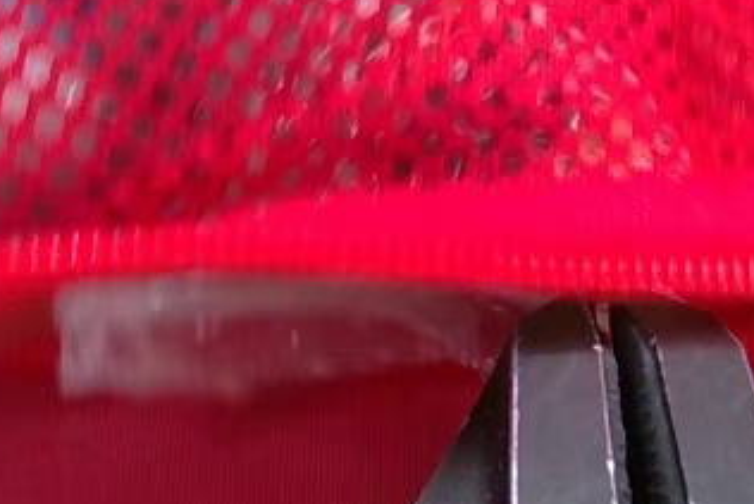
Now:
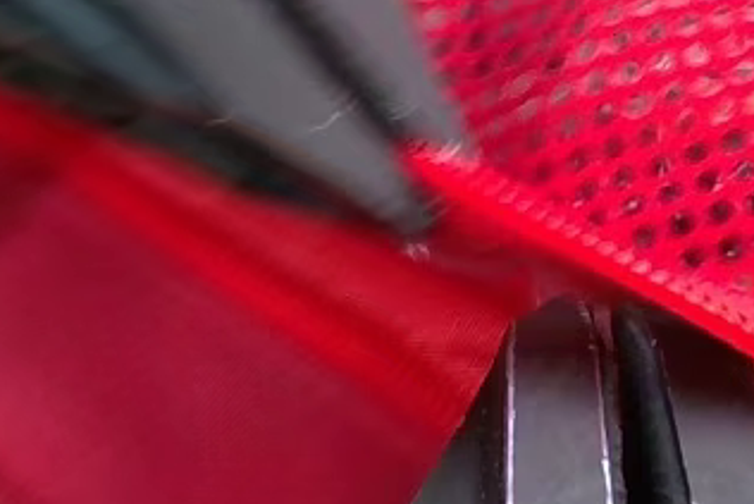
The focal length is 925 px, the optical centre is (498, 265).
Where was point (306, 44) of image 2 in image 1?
out of view
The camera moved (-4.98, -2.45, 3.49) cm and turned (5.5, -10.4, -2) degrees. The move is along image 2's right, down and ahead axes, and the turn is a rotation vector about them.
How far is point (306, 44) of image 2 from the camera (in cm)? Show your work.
In image 1: out of view, so can't triangulate
Estimated depth ≈ 8.2 cm
